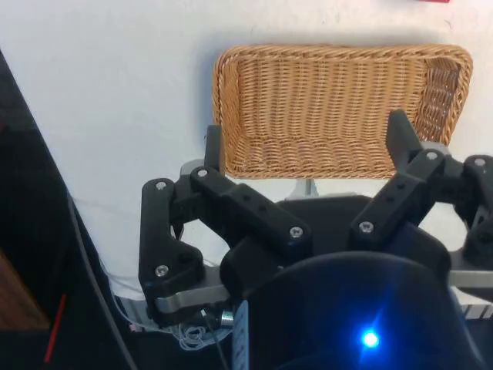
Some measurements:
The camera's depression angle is 46°.
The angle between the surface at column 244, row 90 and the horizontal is 3°.
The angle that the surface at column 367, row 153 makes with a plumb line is 22°.
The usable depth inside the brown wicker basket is 5 centimeters.
